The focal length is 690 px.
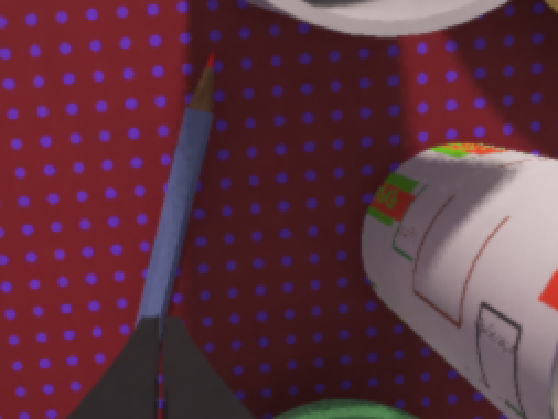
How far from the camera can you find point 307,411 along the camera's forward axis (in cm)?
22.9

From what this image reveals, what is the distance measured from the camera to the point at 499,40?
0.25 metres

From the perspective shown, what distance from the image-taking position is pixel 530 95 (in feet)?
0.84

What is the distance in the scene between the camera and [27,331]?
0.771 feet

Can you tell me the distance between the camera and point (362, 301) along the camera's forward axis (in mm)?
257

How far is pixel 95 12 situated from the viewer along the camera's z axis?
0.22m

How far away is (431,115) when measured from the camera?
249 mm
